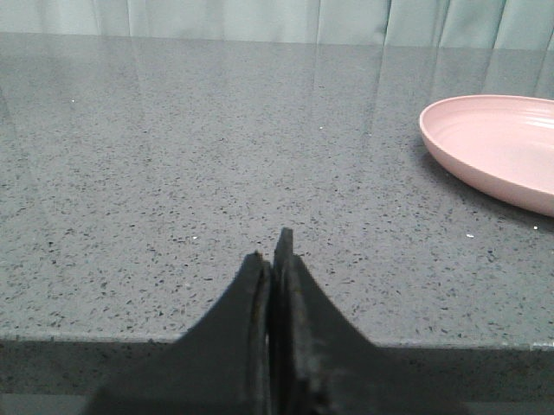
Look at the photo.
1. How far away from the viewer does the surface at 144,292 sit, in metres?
0.200 m
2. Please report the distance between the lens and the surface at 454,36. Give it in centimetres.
73.6 cm
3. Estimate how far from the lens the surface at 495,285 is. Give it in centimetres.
21.0 cm
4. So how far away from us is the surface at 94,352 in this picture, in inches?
7.0 in
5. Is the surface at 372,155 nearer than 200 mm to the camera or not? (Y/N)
N
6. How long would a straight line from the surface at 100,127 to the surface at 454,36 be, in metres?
0.621 m
